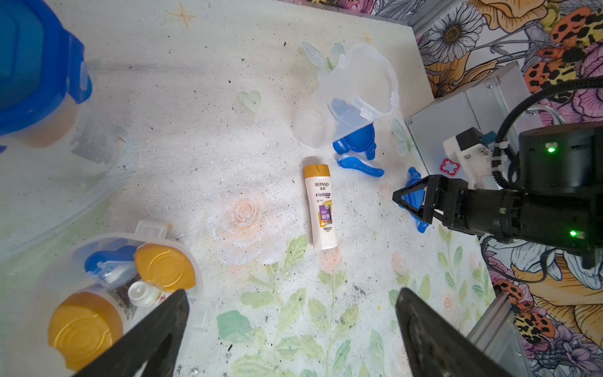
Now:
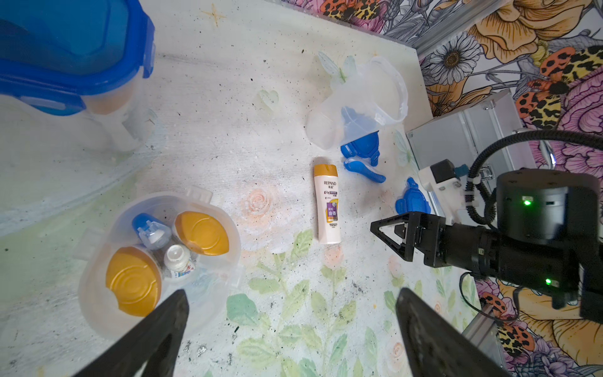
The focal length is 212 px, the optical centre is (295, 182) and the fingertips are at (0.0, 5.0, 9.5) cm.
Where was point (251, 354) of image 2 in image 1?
[247, 372]
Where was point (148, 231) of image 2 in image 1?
[101, 273]
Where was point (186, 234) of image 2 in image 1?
[142, 274]
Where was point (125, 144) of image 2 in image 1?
[90, 169]
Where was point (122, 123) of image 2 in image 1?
[72, 152]
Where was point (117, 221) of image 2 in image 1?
[66, 266]
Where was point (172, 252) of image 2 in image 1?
[134, 290]
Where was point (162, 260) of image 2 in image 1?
[127, 297]
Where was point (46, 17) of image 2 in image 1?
out of view
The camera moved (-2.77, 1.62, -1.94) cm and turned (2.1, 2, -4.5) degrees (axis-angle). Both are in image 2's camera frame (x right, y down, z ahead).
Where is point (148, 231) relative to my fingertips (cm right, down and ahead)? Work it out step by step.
Same point in image 1: (101, 273)
Lens distortion: small
Corrected for the turn = (101, 273) rotated by (-2.1, -2, 4.5) degrees = (76, 269)
Parallax in x = 76 - 148 = -72 px
Pixels from centre = 76 - 295 = -219 px
Depth = (focal length × move right - pixels from centre × move ahead) / parallax = (212 × (-2.77) - (-219) × (-1.94)) / (-72) = (-587.24 - 424.86) / (-72) = -1012.1 / (-72) = 14.1 cm
Right of the camera ≈ -9.8 cm
Down from the camera ≈ 3.0 cm
Offset = (right, down, depth) - fingertips = (-9.8, 3.0, 14.1) - (0.0, 5.0, 9.5) = (-9.8, -2.0, 4.6) cm
If I closed now, would that point be between the fingertips? no
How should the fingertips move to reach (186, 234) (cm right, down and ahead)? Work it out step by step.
Same point in image 1: (142, 274)
Lens distortion: small
Corrected for the turn = (142, 274) rotated by (-2.1, -2, 4.5) degrees = (120, 273)
Parallax in x = 120 - 186 = -66 px
Pixels from centre = 120 - 295 = -175 px
Depth = (focal length × move right - pixels from centre × move ahead) / parallax = (212 × (-2.77) - (-175) × (-1.94)) / (-66) = (-587.24 - 339.5) / (-66) = -926.74 / (-66) = 14.0 cm
Right of the camera ≈ -7.2 cm
Down from the camera ≈ 3.2 cm
Offset = (right, down, depth) - fingertips = (-7.2, 3.2, 14.0) - (0.0, 5.0, 9.5) = (-7.2, -1.8, 4.5) cm
If I closed now, would that point be between the fingertips? no
